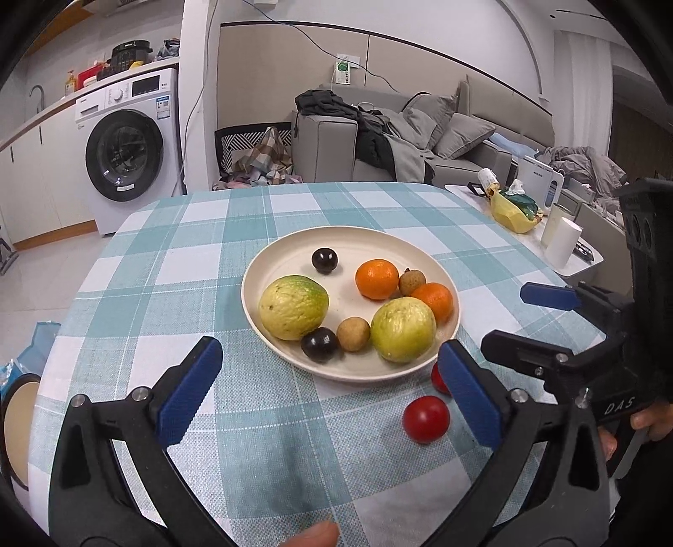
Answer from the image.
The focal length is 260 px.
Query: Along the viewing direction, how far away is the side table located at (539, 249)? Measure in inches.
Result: About 22.1 inches
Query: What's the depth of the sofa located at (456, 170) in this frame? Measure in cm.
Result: About 129.0 centimetres
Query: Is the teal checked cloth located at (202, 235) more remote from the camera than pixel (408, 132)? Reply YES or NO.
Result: NO
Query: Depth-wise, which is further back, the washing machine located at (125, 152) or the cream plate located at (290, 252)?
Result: The washing machine
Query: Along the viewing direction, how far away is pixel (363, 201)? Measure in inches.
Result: About 17.7 inches
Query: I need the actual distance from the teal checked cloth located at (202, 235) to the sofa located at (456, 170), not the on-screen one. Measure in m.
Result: About 1.414 metres
